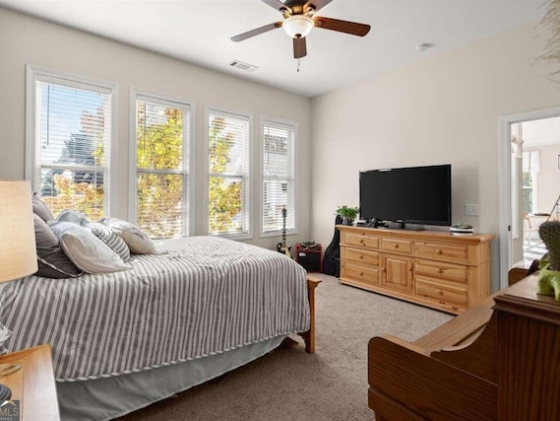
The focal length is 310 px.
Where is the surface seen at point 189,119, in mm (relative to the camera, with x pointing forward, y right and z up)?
(4106, -1196, 1193)

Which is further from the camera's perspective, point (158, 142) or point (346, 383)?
point (158, 142)

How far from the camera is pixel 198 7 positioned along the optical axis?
2943 mm

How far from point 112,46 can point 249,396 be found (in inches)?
150

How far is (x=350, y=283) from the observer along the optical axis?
438 centimetres

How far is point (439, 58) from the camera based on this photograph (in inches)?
155

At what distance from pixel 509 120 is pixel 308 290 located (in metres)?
2.88

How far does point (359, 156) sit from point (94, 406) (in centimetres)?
433

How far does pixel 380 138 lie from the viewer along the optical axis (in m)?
4.59

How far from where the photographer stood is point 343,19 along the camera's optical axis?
3177 mm

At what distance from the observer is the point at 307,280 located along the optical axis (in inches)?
97.3

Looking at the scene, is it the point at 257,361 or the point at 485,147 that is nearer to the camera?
the point at 257,361

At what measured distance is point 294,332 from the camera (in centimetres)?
237

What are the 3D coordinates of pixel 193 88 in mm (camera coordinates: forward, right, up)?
(4154, -1158, 1626)

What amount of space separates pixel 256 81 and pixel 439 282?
12.1ft

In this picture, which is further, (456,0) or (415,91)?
(415,91)

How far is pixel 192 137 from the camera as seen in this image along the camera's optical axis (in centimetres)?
412

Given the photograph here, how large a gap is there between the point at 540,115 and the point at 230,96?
3.64 meters

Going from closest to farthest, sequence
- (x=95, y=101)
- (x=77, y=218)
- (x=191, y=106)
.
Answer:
(x=77, y=218) → (x=95, y=101) → (x=191, y=106)

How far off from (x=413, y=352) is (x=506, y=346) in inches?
9.7

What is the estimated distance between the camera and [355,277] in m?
4.34

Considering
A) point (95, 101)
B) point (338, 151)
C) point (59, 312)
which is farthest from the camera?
point (338, 151)

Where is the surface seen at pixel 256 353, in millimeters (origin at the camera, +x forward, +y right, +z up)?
(2248, -171, -1024)
